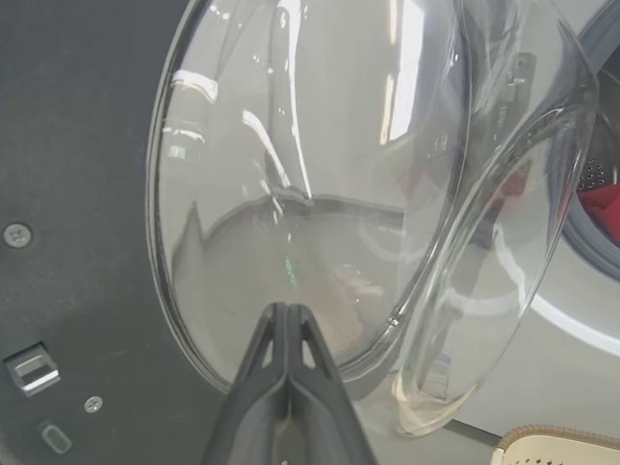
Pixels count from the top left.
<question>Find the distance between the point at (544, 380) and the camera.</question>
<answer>469 mm</answer>
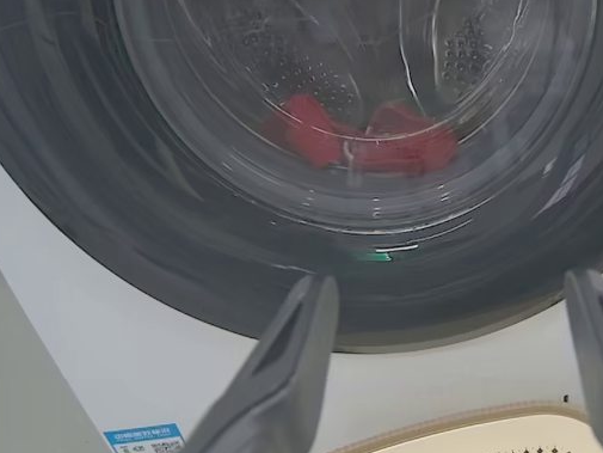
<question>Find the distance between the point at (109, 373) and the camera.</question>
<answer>518 mm</answer>
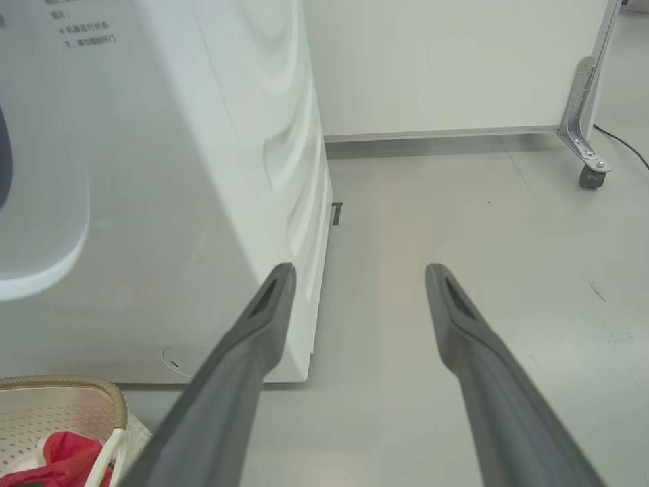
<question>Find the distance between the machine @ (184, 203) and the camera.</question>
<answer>242 mm</answer>
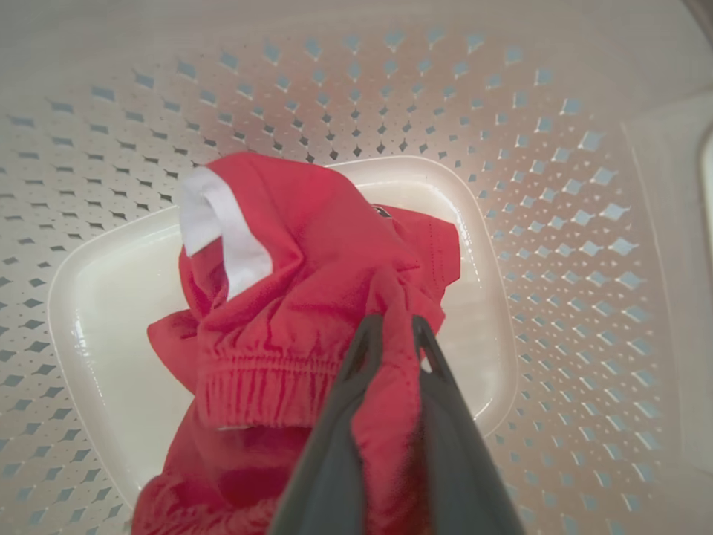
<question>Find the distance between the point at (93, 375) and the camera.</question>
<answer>173 mm</answer>
